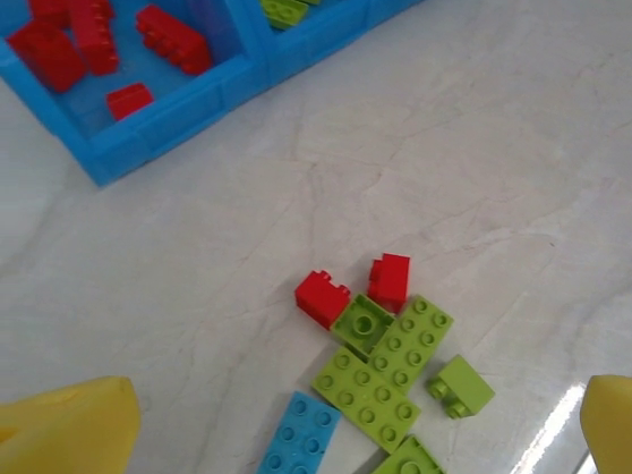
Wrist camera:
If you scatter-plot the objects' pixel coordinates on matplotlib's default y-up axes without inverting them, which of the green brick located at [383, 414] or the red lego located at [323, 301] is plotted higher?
the green brick

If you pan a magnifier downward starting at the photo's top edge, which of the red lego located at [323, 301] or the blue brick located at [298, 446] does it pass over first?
the red lego

